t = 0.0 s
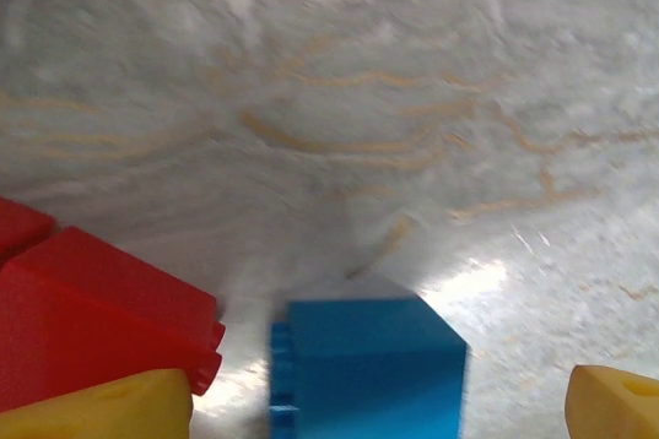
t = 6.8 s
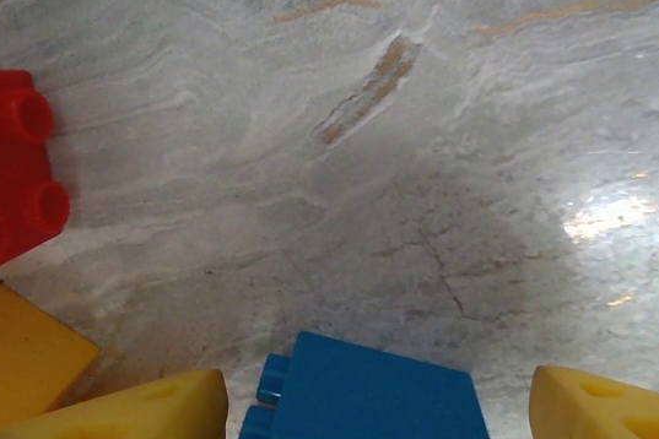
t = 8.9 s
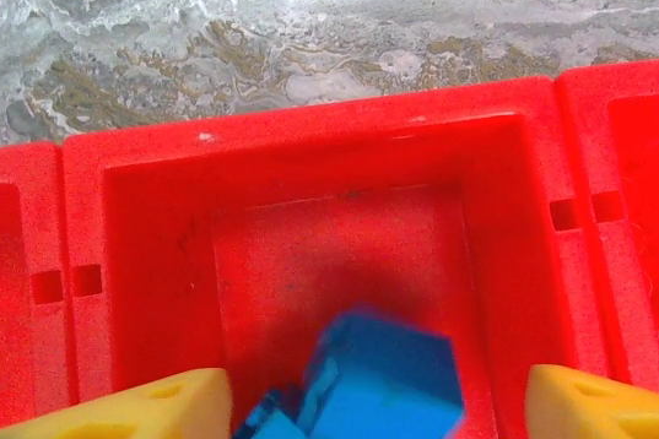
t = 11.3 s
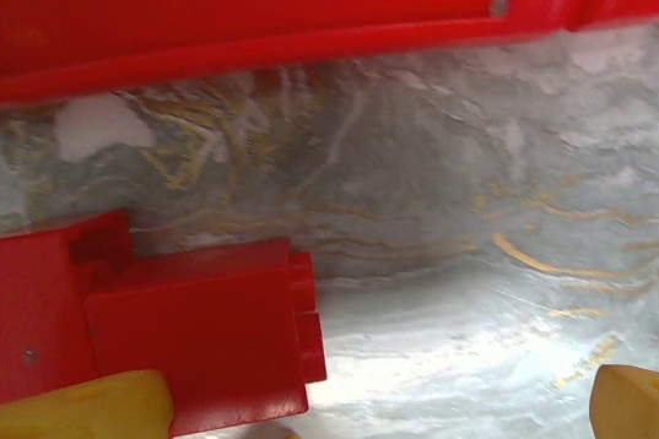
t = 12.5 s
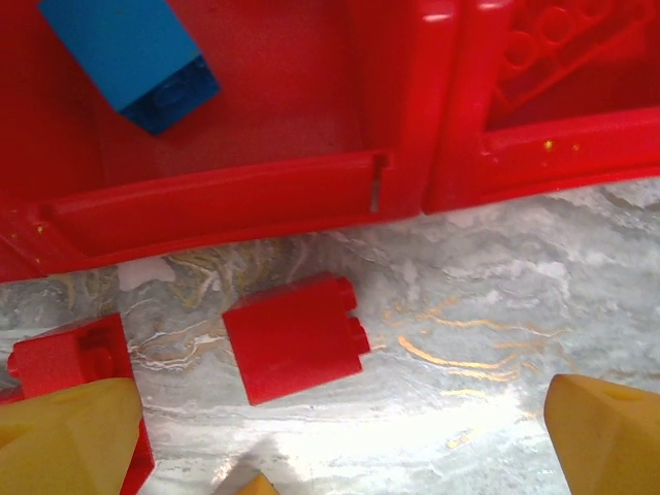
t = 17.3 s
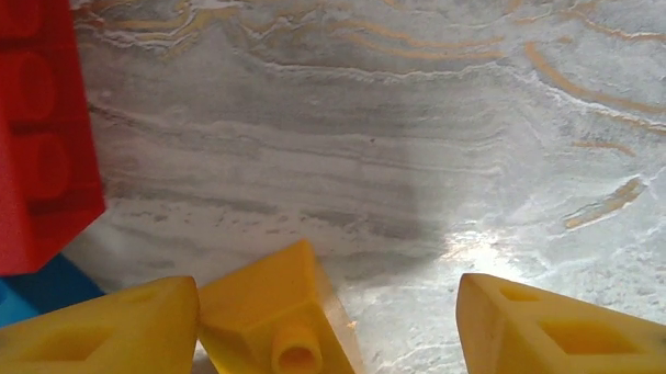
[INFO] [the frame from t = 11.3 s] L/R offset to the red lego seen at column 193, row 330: 36 mm left
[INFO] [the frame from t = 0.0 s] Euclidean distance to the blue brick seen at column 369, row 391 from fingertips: 12 mm
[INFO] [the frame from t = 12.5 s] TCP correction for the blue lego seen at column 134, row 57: 62 mm left, then 72 mm up
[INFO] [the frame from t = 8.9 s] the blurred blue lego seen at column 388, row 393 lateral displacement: 4 mm right
